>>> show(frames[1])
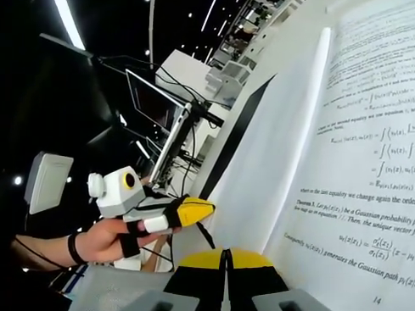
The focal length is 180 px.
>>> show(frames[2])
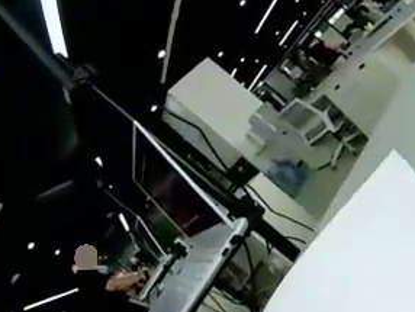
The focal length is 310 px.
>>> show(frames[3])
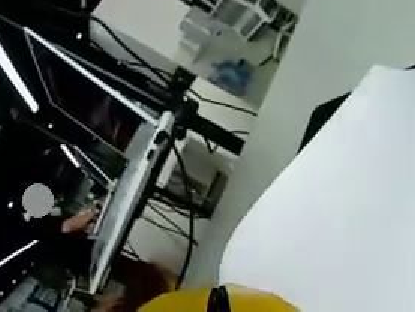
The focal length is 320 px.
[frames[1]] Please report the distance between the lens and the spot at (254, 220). 5.1 inches
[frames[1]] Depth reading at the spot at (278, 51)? 16.4 inches
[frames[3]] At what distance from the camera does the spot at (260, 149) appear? 17.0 inches
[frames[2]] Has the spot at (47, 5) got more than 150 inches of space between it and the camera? no
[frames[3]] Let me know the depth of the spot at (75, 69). 15.5 inches
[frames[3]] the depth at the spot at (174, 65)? 164.2 inches
